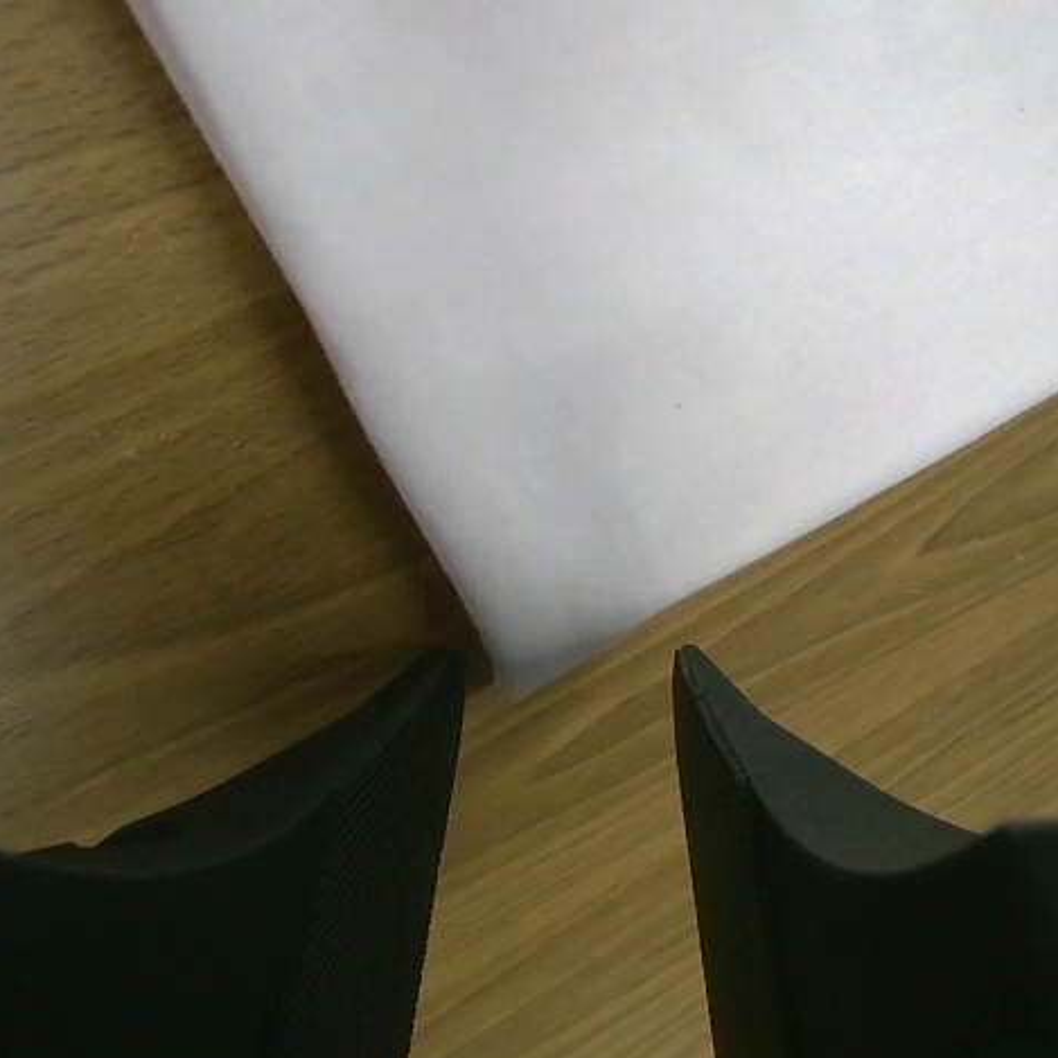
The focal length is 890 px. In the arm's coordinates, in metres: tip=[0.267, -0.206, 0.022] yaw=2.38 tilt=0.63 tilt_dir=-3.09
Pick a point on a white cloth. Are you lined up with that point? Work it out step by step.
White cloth: pixel (659, 276)
Going straight down, the gripper lands at: (542, 644)
Gap right in the picture ≈ 0.021 m
Gap up in the picture ≈ 0.061 m
Picture right, in the arm's axes = (cos(yaw), sin(yaw)) = (cos(2.38), sin(2.38)) = (-0.724, 0.690)
Picture up, in the arm's axes = (-sin(yaw), cos(yaw)) = (-0.690, -0.724)
Move = gap right * picture right + gap up * picture up = 0.021 * (-0.724, 0.690) + 0.061 * (-0.690, -0.724) = (-0.057, -0.030) m
Goal = tip + move = (0.267, -0.206) + (-0.057, -0.030) = (0.210, -0.236) m
Distance to move = sqrt((-0.057)^2 + (-0.030)^2) = 0.064 m
Lined up (within 0.02 m)? 0.064 >= 0.02, so no
